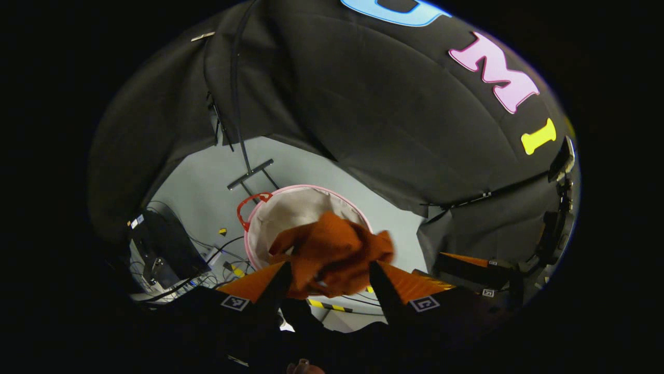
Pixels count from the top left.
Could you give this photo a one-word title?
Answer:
Laundry
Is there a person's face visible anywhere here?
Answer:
No, no face is visible.
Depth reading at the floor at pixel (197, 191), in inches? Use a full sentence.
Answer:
Seen from the camera, the floor at pixel (197, 191) lies at a depth of 30 inches.
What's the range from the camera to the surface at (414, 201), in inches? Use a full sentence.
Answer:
Looking through the camera, the surface at (414, 201) is about 36 inches away.
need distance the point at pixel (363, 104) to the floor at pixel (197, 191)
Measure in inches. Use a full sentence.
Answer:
The distance from the point at pixel (363, 104) to the floor at pixel (197, 191) is 40 inches.
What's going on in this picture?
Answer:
A gripper with two orange fingers holds a rumpled orange cloth over a round, light-colored basket, with dark fabric draped around the scene.
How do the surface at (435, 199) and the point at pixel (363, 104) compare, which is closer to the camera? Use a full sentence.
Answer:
The surface at (435, 199) and the point at pixel (363, 104) differ in depth, and the closer of them is the point at pixel (363, 104).
